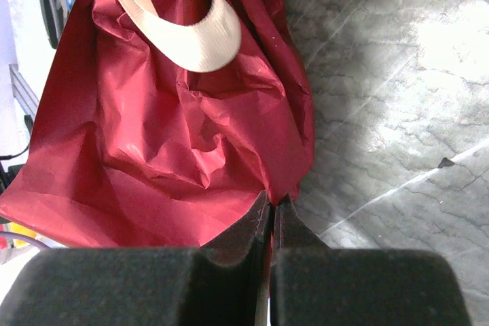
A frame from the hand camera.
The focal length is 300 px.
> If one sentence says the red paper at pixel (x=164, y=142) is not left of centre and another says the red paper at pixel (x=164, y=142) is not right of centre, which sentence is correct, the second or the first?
the second
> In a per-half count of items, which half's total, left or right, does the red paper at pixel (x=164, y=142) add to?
left
